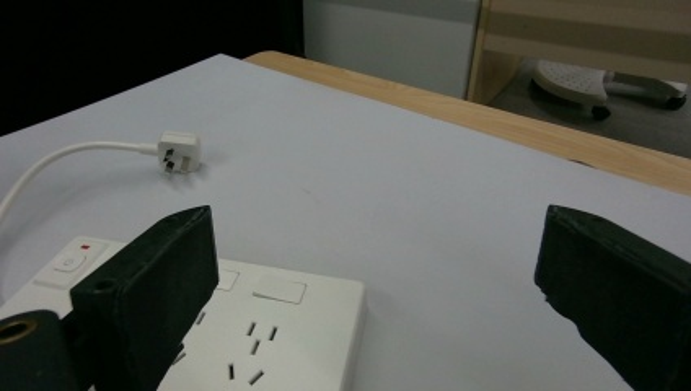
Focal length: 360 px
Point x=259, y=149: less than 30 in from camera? yes
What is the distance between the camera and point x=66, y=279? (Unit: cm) Point x=66, y=279 sits 22.1 cm from the camera.
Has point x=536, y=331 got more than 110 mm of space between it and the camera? yes
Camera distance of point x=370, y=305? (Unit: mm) In this image, the depth of point x=370, y=305 is roughly 222 mm.
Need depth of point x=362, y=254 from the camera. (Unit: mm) Point x=362, y=254 sits 253 mm from the camera.
